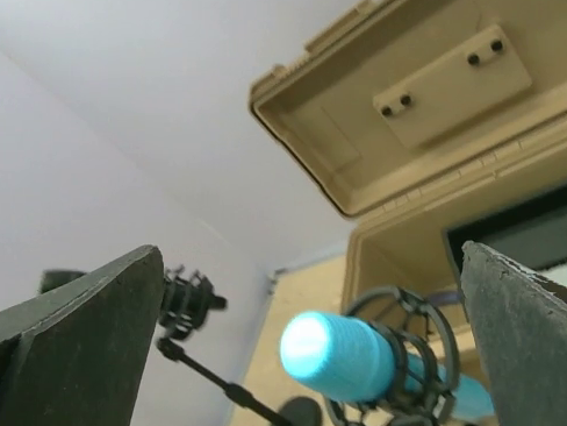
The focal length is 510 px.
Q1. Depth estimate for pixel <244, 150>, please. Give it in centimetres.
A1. 92.7 cm.

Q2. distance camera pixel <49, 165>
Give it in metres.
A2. 0.927 m.

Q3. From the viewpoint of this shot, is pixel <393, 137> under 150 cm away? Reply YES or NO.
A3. YES.

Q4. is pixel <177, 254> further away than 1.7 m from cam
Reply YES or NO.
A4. NO.

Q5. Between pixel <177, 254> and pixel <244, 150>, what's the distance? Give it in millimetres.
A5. 280 mm.

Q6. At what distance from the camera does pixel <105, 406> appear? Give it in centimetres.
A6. 11.6 cm.

